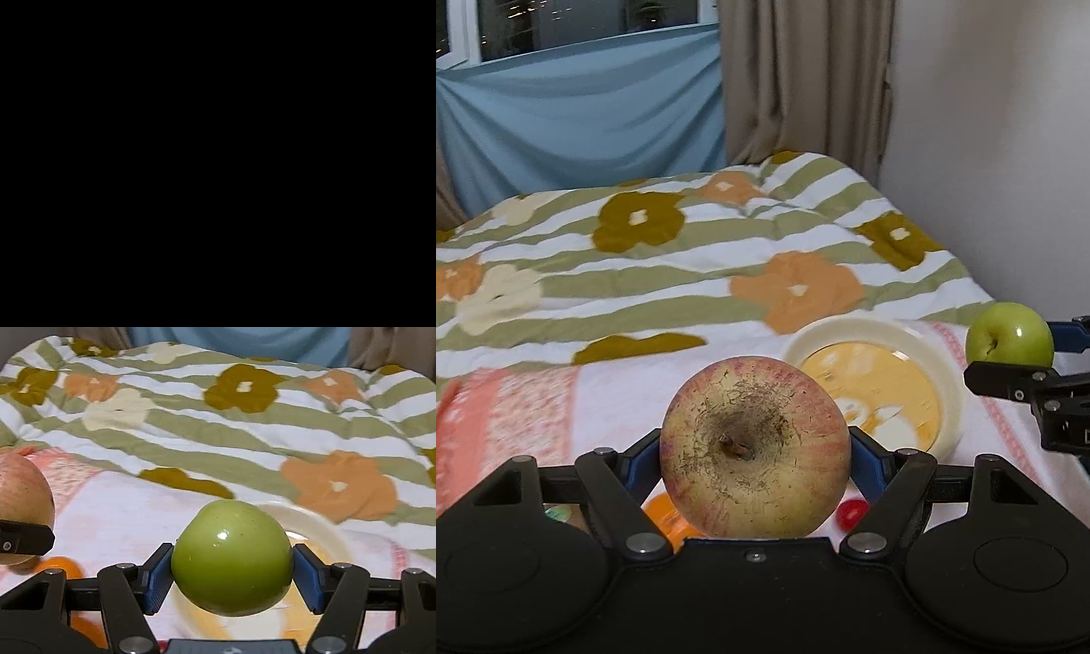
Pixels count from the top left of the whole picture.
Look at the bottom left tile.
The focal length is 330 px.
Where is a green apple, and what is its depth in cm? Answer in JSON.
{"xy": [231, 556], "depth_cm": 11.5}
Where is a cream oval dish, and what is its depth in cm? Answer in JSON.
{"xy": [319, 527], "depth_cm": 36.4}
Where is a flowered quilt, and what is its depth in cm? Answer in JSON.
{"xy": [248, 421], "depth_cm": 90.8}
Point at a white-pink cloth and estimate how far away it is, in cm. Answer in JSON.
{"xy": [121, 518], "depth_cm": 41.8}
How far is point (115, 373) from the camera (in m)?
1.216
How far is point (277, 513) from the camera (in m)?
0.386
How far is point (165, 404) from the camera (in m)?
1.001
